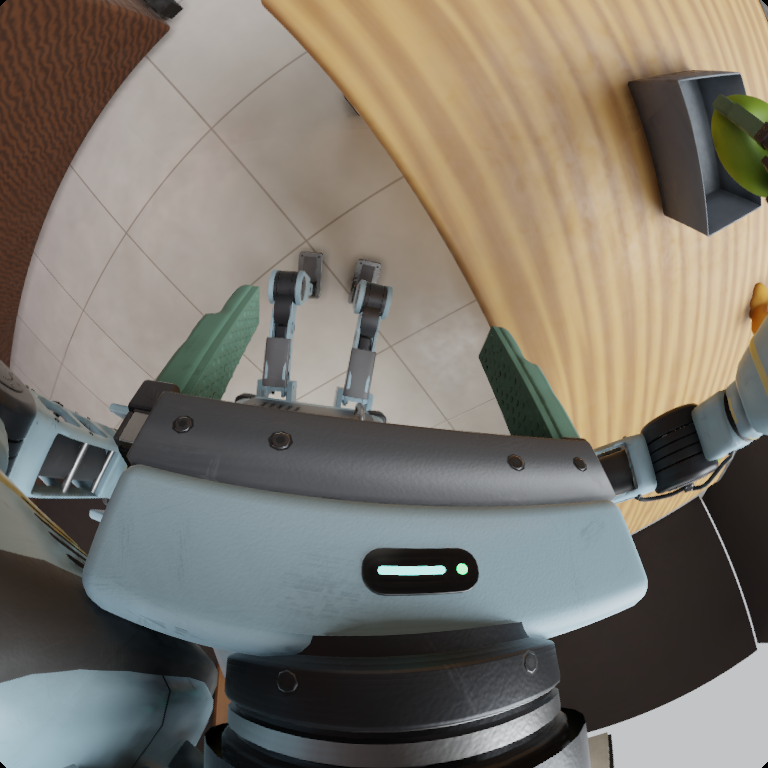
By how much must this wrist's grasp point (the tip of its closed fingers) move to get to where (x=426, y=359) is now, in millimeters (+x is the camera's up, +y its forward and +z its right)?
(86, 1372, 204)

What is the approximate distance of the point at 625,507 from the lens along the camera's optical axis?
1.017m

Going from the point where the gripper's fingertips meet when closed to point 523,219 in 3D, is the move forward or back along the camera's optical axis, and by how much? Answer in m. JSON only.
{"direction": "forward", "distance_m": 0.210}

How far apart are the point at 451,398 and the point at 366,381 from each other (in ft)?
3.146

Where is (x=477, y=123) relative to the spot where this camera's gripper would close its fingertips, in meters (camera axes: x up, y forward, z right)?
(0.273, 0.132, 0.112)

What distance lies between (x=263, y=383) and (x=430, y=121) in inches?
26.93

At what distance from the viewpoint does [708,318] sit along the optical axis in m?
0.446

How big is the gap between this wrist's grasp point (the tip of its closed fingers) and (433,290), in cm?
121.5

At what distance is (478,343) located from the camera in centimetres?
147.1

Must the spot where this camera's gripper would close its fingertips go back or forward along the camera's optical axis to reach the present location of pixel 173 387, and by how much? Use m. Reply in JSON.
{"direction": "back", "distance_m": 0.076}

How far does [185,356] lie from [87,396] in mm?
2486

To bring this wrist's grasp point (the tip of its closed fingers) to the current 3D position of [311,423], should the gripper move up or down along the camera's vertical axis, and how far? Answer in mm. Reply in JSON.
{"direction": "down", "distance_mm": 37}

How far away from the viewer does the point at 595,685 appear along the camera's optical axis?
8.792 ft

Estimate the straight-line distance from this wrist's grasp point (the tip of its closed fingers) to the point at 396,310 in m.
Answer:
1.233

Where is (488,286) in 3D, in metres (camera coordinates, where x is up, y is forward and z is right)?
(0.136, 0.425, 0.146)

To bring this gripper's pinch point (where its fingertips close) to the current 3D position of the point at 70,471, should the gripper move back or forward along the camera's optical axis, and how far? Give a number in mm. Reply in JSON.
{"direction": "forward", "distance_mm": 49}

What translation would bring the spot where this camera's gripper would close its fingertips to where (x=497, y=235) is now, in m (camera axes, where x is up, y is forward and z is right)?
(0.164, 0.226, 0.151)

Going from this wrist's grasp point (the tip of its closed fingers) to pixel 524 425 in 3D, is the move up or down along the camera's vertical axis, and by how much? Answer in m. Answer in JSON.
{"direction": "down", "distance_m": 0.045}

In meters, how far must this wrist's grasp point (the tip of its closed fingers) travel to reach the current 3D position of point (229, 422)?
0.101

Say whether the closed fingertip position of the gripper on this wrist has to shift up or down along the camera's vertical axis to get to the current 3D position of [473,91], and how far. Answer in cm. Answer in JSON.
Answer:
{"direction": "up", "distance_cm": 30.5}
